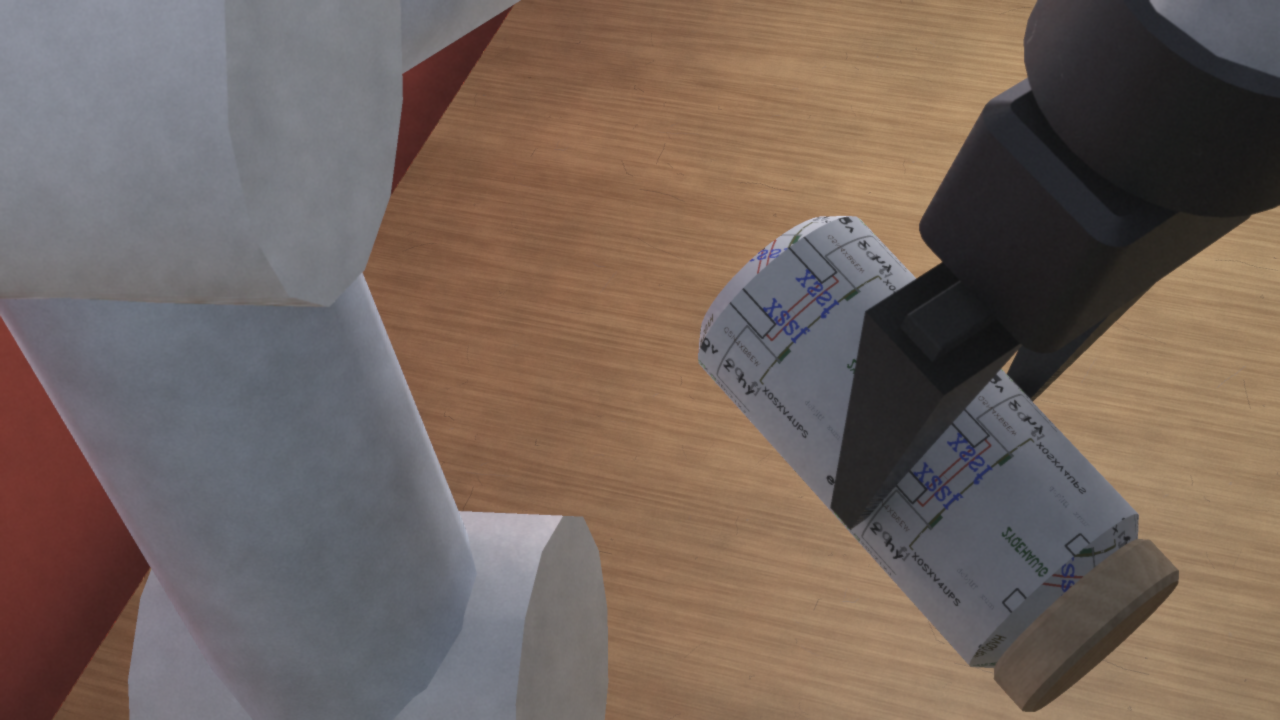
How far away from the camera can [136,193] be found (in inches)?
19.58

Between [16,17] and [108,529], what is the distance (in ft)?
1.915

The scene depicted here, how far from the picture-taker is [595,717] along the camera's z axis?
2.568 feet

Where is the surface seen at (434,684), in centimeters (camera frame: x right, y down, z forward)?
(-5.7, 9.1, 70.0)

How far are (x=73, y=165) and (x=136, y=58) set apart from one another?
0.088ft

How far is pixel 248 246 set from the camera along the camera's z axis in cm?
50.2

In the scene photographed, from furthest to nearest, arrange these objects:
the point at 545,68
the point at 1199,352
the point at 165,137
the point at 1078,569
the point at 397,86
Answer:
1. the point at 545,68
2. the point at 1199,352
3. the point at 1078,569
4. the point at 397,86
5. the point at 165,137

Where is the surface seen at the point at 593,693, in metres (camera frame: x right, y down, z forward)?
(-0.014, 0.104, 0.779)

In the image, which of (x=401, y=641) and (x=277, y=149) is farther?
(x=401, y=641)

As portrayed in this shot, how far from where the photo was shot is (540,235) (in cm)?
113.5

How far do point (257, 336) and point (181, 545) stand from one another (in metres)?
0.083

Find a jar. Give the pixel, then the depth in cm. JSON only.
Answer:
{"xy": [971, 502], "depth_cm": 65.0}

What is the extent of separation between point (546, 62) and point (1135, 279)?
0.684m

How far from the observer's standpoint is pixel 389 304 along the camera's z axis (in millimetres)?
1118

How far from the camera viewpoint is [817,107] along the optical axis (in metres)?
1.167

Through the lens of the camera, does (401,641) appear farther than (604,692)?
No

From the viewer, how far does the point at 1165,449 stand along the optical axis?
99.4 cm

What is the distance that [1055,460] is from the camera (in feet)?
2.158
